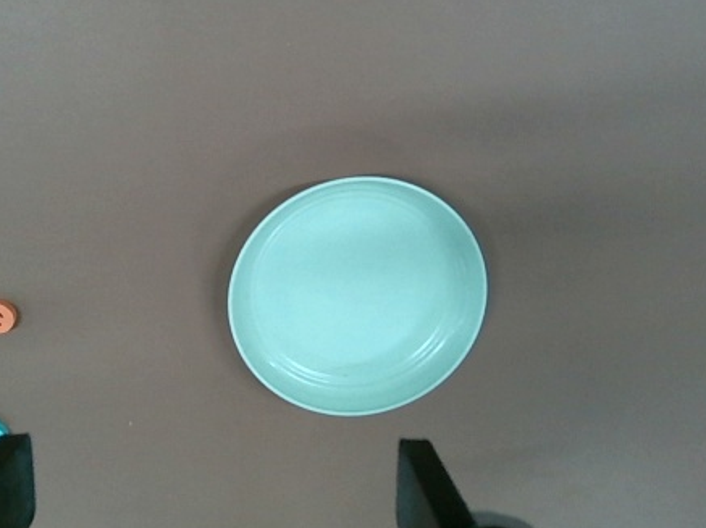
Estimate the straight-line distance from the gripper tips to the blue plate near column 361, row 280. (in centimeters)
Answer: The gap between the jaw tips and the blue plate near column 361, row 280 is about 34.2 centimeters.
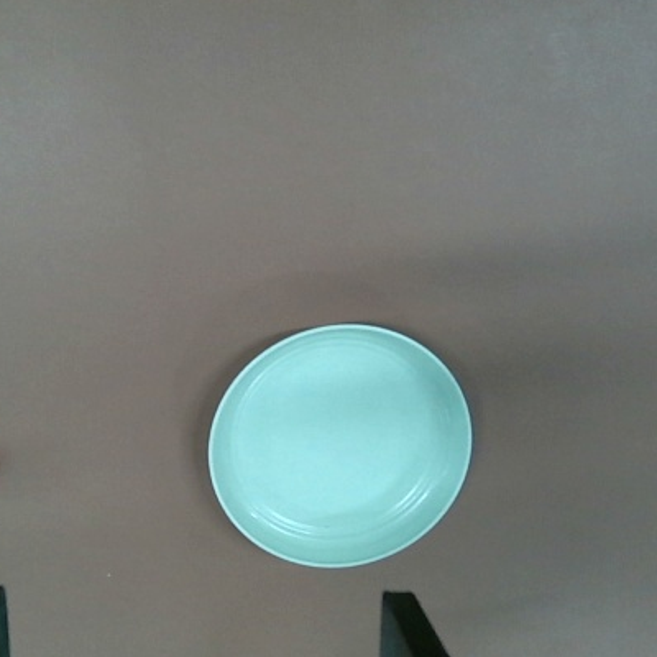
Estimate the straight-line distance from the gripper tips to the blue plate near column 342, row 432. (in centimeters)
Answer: The gap between the jaw tips and the blue plate near column 342, row 432 is about 34.2 centimeters.
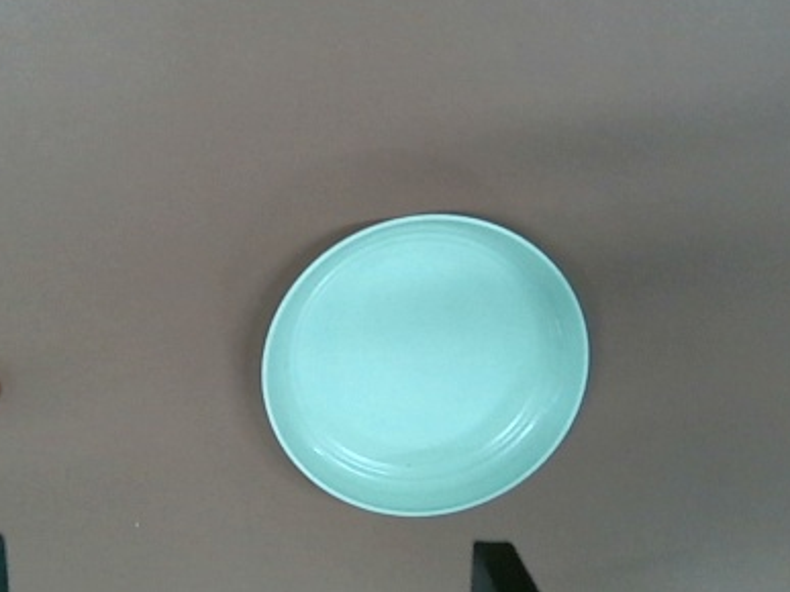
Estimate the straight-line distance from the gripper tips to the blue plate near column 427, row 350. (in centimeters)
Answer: The gap between the jaw tips and the blue plate near column 427, row 350 is about 34.4 centimeters.
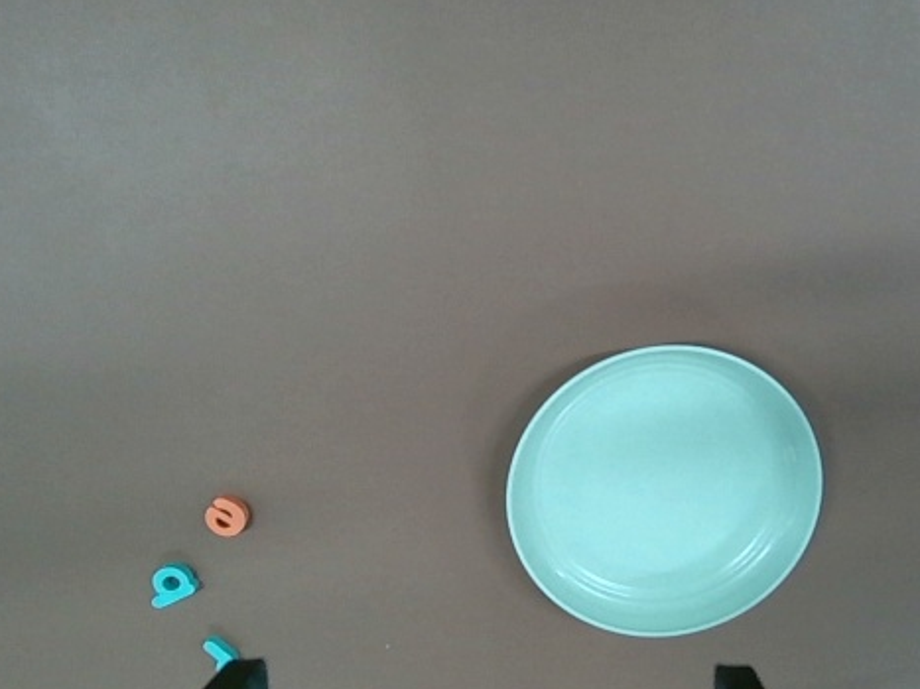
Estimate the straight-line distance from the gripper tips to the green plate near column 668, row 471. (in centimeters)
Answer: The gap between the jaw tips and the green plate near column 668, row 471 is about 34.2 centimeters.
